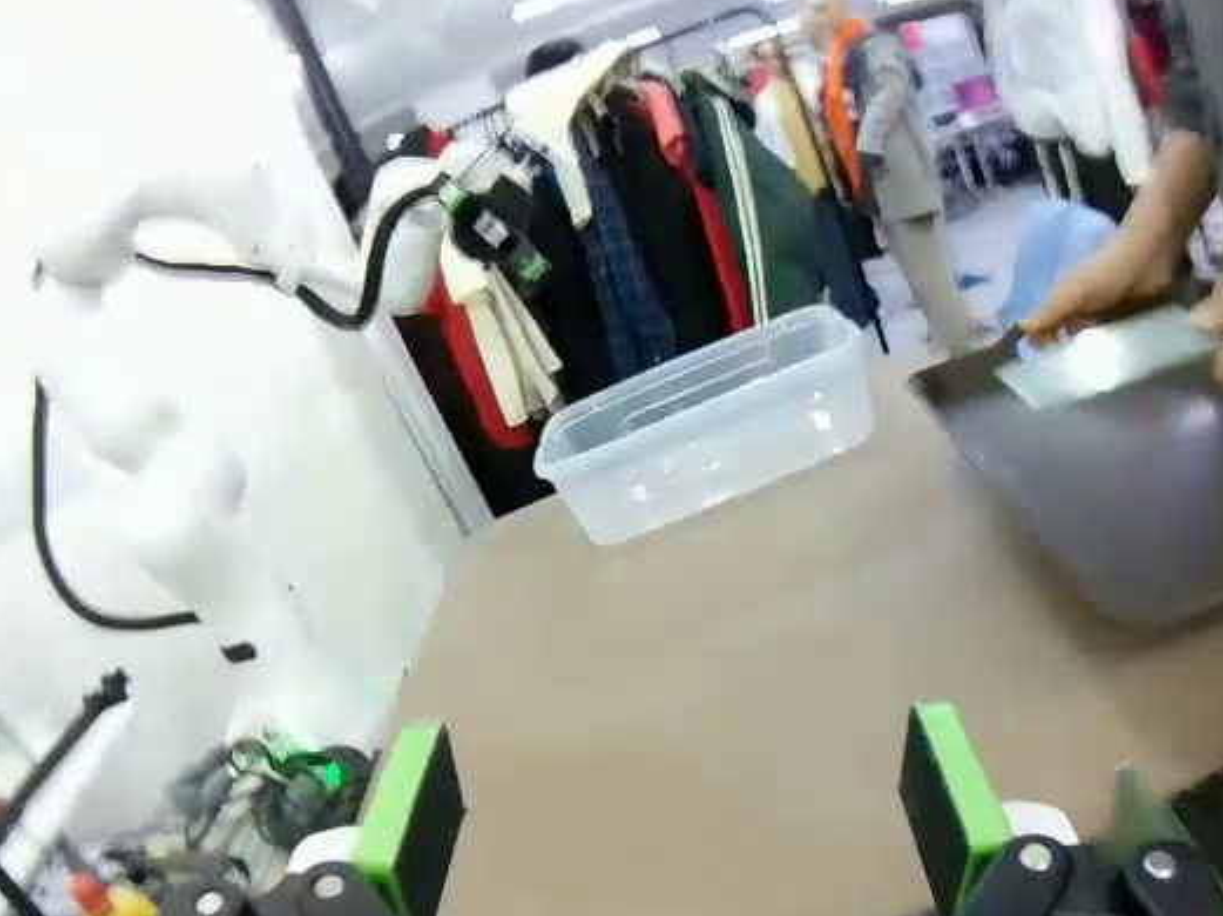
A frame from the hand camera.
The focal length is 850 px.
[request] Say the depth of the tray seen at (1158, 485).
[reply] 39.9 cm
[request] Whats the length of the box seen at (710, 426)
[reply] 29.9 cm
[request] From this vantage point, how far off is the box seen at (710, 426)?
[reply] 73.7 cm
